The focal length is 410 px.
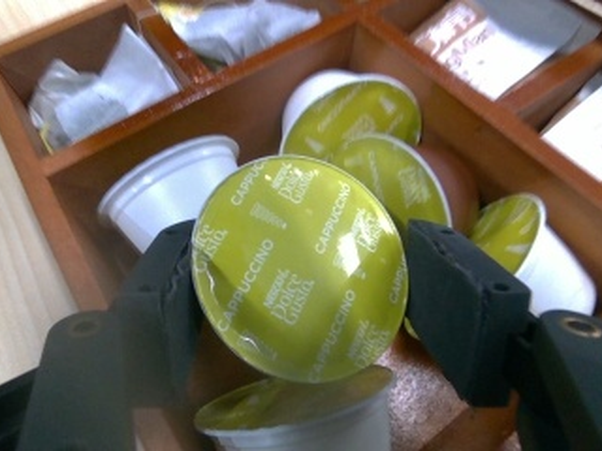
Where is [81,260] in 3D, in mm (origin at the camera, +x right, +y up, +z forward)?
(-57, -9, 102)

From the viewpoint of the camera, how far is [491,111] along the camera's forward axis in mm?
128

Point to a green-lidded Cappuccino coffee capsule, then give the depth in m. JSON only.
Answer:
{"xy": [300, 269], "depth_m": 0.083}

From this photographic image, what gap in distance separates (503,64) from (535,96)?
0.03 meters

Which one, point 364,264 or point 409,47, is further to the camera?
point 409,47

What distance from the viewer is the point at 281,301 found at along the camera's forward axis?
82 millimetres

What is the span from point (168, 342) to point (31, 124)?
117 mm

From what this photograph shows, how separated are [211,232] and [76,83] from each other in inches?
4.56

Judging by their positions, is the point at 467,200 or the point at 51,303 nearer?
the point at 467,200

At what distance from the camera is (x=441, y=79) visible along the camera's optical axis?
13.5 centimetres

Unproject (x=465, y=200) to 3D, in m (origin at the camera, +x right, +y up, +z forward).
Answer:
(0.049, 0.008, 0.126)

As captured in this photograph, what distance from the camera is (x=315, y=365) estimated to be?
0.08m

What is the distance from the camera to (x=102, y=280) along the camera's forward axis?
0.11 meters

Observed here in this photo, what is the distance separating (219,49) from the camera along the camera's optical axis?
0.14m

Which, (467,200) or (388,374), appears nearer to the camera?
(388,374)

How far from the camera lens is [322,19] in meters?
0.16

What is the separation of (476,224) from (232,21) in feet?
0.36

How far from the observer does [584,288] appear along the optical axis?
0.370 feet
